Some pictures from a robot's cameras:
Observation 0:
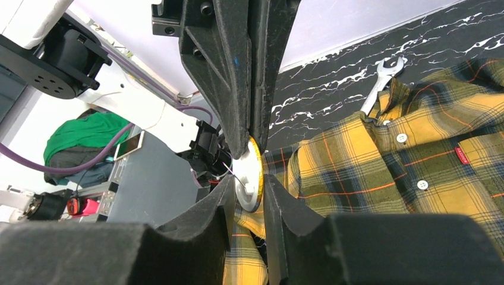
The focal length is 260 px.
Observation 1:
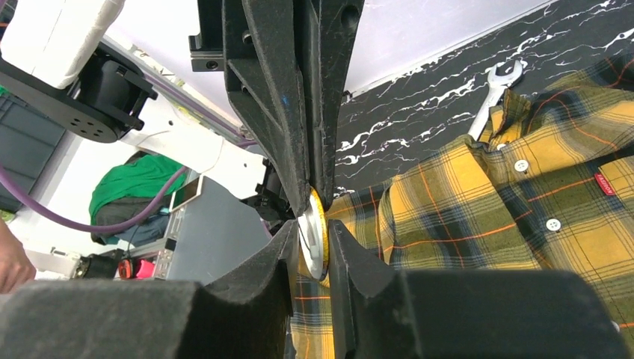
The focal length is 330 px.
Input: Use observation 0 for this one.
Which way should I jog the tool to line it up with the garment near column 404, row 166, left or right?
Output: Right
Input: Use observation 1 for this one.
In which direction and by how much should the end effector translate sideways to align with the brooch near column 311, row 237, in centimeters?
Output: 0.5 centimeters right
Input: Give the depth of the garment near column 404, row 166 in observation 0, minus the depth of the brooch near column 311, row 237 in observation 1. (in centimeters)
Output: 22.5 centimeters
